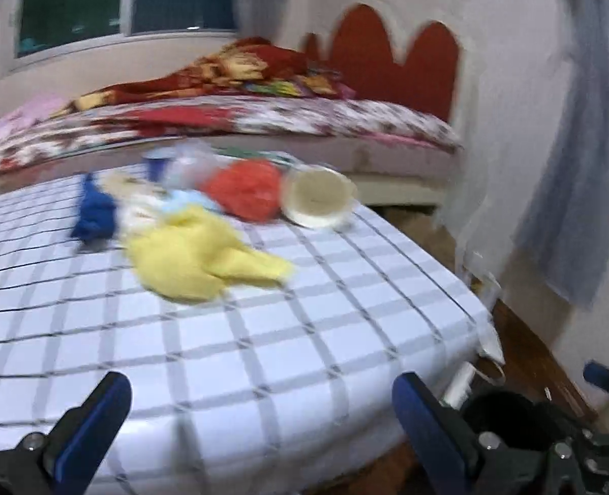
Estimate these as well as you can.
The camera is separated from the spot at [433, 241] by 108.4 centimeters.
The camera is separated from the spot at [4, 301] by 17.6 centimeters.
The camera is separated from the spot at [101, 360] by 15.4 centimeters.
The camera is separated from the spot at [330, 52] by 156.1 centimeters.
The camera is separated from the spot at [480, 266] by 101.1 centimeters.
